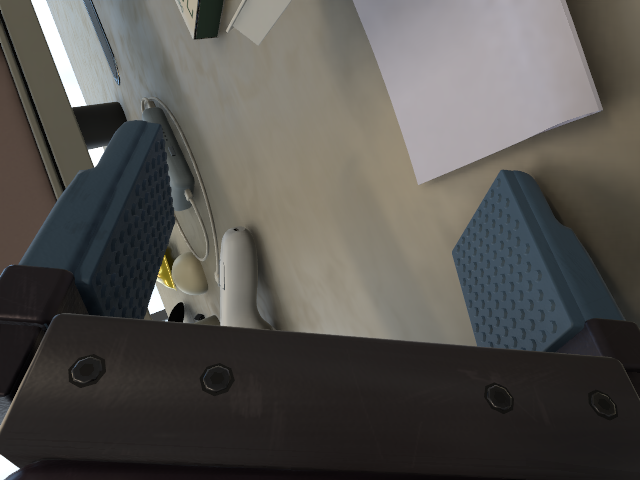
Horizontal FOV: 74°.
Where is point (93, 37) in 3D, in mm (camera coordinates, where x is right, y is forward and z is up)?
(-404, 756, 361)

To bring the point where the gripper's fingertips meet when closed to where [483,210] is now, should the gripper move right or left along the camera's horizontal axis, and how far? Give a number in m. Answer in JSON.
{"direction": "right", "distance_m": 0.048}

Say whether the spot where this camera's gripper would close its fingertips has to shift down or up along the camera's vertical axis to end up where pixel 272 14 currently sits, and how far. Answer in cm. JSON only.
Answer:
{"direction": "up", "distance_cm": 5.7}

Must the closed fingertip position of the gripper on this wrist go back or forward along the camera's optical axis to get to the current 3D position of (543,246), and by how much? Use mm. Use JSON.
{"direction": "back", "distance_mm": 28}

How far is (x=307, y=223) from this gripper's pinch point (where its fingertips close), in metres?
0.129

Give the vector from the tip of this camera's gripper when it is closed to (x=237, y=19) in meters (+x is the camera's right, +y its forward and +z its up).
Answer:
(-0.030, 0.011, 0.060)

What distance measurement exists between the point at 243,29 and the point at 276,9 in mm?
20

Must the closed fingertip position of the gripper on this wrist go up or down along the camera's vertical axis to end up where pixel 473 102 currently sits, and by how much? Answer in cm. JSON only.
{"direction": "up", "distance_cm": 2.8}

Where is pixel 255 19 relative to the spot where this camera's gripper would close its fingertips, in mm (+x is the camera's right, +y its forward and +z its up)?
(-23, 7, 58)

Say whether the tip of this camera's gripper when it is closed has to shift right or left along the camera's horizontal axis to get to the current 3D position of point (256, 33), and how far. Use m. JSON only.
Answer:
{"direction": "left", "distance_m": 0.024}

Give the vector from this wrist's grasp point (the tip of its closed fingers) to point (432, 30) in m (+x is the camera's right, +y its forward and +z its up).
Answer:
(0.033, 0.003, 0.052)

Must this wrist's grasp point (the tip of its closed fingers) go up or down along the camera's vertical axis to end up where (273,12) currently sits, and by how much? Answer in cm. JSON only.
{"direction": "up", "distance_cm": 5.7}

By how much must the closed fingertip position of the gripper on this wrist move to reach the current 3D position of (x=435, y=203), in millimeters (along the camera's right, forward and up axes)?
(41, 30, 1)

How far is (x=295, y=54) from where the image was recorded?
0.211 meters

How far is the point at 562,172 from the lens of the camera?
0.116 meters

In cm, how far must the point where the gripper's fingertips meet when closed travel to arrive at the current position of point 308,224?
12.8

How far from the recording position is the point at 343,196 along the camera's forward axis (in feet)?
0.705

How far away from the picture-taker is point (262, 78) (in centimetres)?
25.0
